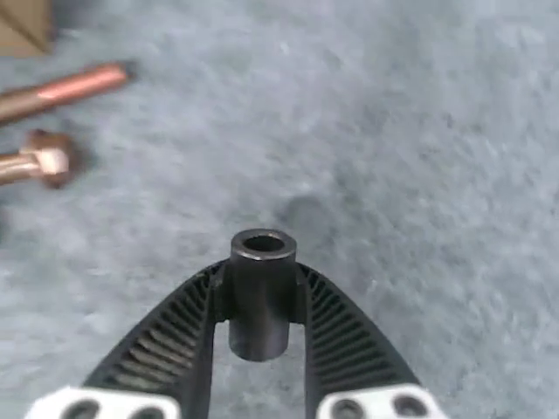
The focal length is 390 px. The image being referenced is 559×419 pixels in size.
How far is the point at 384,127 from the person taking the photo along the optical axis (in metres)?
0.16

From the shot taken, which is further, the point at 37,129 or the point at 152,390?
the point at 37,129

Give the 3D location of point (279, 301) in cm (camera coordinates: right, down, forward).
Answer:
(-0.3, 2.7, 11.5)

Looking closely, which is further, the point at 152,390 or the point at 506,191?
the point at 506,191

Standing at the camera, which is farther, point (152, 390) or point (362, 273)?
point (362, 273)

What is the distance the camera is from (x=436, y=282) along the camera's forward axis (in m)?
0.16

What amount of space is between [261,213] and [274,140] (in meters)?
0.03

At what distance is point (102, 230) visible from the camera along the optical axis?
0.15 m

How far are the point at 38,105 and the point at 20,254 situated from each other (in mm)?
54

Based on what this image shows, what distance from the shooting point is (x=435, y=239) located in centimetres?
16.2

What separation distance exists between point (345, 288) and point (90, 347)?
9.7 cm

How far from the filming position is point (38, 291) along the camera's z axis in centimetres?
14.2

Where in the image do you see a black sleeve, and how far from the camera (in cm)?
[260,301], 11.3 cm

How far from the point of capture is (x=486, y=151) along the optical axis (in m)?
0.17

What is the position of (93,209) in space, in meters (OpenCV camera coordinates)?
(-0.072, 0.000, 0.146)

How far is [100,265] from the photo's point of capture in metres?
0.14

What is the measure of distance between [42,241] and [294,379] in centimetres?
10.6

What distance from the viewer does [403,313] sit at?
6.23 inches
